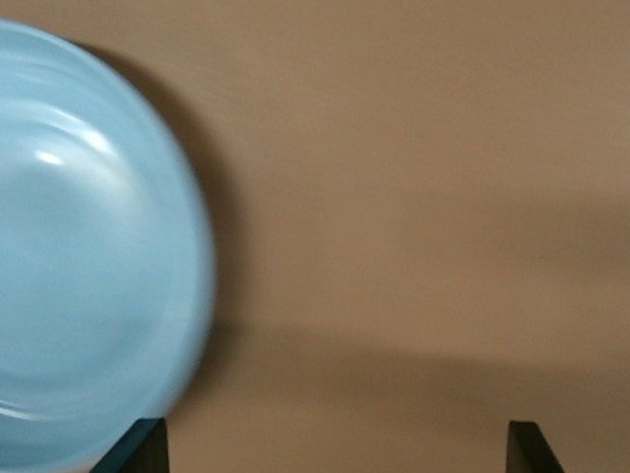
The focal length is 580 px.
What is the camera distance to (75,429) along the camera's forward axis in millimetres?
276

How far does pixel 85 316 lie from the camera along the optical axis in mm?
279

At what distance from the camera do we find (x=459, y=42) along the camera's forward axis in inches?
9.16

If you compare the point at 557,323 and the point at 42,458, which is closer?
the point at 557,323

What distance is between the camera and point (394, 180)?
0.245m

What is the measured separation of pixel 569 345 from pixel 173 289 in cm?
17.4

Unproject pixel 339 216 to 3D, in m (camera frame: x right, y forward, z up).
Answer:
(0.011, 0.252, 0.009)

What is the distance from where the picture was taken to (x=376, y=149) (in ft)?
0.804

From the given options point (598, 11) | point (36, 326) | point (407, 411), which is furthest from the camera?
point (36, 326)

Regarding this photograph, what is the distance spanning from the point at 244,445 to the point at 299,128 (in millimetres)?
149

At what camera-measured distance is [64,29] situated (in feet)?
0.880

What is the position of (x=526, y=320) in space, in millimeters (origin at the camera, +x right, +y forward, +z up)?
(91, 241, -36)

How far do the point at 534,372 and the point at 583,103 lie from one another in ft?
0.381

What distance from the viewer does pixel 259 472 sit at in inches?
10.82

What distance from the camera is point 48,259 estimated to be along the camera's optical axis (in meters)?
0.280

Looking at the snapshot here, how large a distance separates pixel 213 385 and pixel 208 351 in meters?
0.017

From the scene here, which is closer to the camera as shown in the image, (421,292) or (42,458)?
(421,292)

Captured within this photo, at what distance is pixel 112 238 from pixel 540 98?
0.197 meters

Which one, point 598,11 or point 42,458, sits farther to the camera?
point 42,458

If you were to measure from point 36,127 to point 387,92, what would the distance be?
0.159 m

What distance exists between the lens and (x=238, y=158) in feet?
0.846

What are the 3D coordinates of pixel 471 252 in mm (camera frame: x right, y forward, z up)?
(67, 242, -7)

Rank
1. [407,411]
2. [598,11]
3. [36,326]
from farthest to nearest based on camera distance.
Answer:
[36,326]
[407,411]
[598,11]
